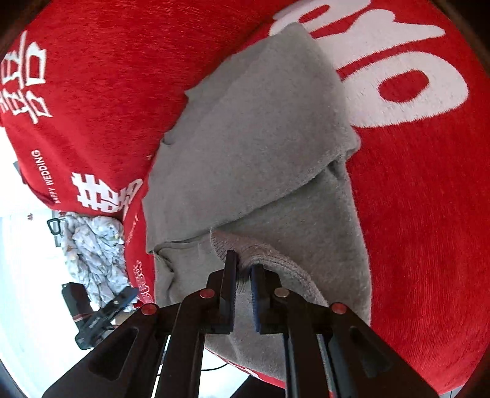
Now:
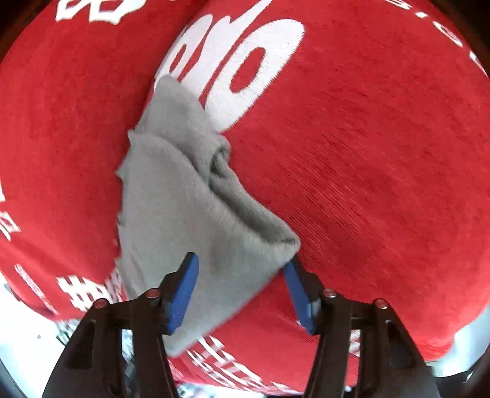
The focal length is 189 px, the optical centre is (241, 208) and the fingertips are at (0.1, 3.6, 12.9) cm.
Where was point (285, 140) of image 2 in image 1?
[412, 184]
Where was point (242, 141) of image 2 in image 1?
[370, 151]
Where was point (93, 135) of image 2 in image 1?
[179, 45]
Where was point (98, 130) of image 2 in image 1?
[186, 43]
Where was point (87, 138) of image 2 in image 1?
[169, 46]
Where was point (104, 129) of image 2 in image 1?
[194, 44]
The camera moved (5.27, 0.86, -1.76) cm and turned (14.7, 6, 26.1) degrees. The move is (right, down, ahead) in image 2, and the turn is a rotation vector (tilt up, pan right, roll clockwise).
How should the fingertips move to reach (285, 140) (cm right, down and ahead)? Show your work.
Same point in image 1: (412, 184)
Lens distortion: too large to triangulate
Depth: about 11.2 cm
Right of the camera: about 2.8 cm
Down from the camera: about -4.2 cm
From the fingertips = (right, down, depth) - fingertips = (2.8, -4.2, 11.2) - (0.1, 3.6, 12.9) = (2.7, -7.8, -1.7) cm
Would the fingertips close on that exact spot? no
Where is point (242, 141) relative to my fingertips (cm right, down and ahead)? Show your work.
Same point in image 1: (370, 151)
Lens distortion: too large to triangulate
Depth: about 13.1 cm
Right of the camera: about 0.0 cm
Down from the camera: about -4.8 cm
From the fingertips = (right, down, depth) - fingertips = (0.0, -4.8, 13.1) - (0.1, 3.6, 12.9) = (-0.1, -8.4, 0.2) cm
Would the fingertips close on that exact spot? no
